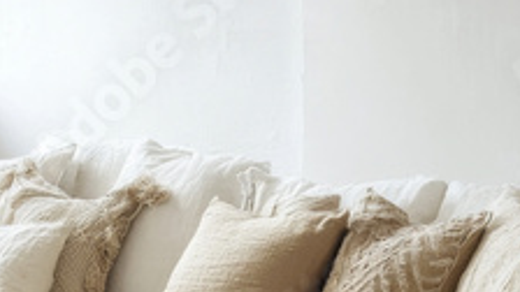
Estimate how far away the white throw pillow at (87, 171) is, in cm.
477.0
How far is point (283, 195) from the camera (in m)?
4.19
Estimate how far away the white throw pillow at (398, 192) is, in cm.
398.2
